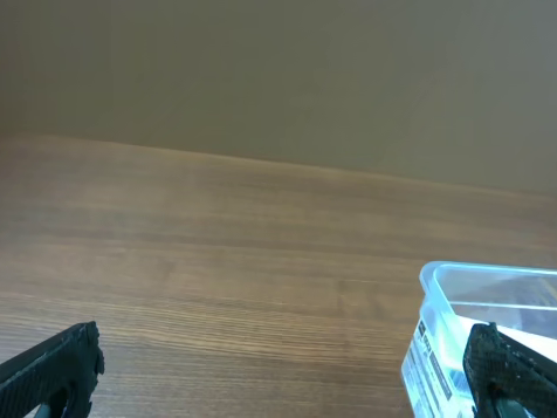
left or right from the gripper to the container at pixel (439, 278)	right
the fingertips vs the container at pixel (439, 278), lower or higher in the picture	lower
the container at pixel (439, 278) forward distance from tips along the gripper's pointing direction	14 centimetres
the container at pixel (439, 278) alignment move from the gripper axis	10 centimetres to the right and 8 centimetres down
